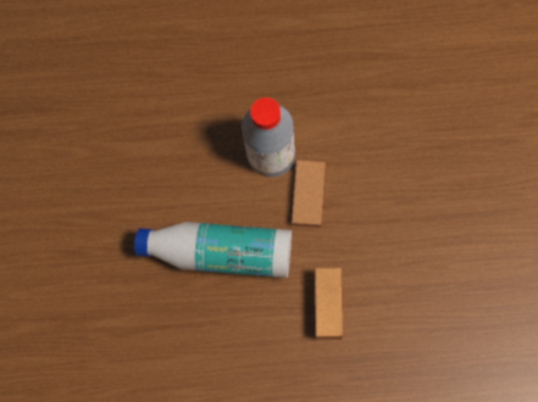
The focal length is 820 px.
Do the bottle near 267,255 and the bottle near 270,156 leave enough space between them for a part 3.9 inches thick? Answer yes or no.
no
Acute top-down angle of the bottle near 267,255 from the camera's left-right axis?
about 6°
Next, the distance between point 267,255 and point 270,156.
about 4.1 inches
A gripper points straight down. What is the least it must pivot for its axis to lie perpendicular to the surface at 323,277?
about 0°
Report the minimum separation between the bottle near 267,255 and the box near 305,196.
about 0.6 inches
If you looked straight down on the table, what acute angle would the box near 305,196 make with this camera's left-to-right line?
about 85°
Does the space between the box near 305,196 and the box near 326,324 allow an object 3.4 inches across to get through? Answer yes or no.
no
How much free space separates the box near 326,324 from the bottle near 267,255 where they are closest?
about 1.1 inches
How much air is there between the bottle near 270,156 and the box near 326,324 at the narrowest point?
about 4.7 inches
